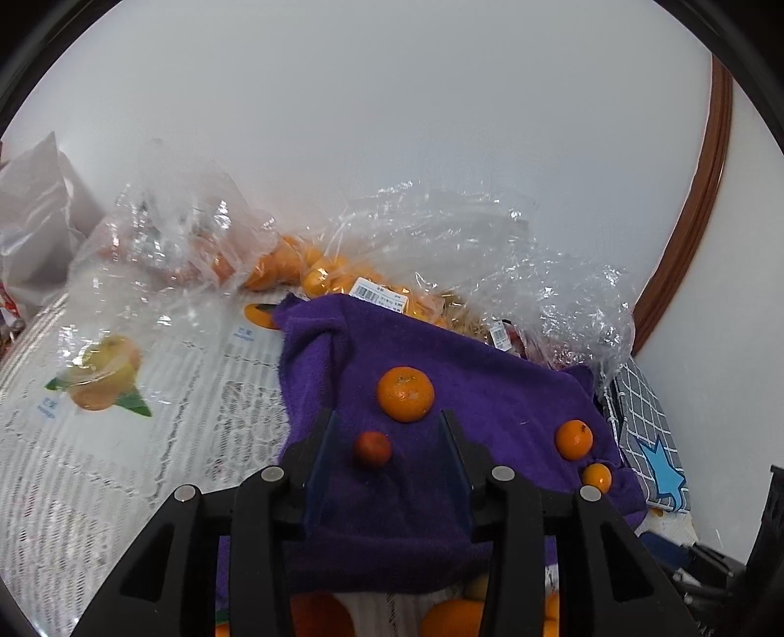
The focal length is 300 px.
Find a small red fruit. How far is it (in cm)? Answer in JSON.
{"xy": [372, 449], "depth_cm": 16.8}
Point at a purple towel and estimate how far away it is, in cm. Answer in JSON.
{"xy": [490, 392], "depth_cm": 29.8}
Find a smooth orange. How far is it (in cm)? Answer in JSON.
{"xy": [596, 478], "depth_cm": 21.3}
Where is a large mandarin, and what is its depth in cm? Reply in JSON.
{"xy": [406, 393], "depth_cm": 20.5}
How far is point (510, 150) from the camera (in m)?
0.334
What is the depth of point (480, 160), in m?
0.341
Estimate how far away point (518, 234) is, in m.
0.390
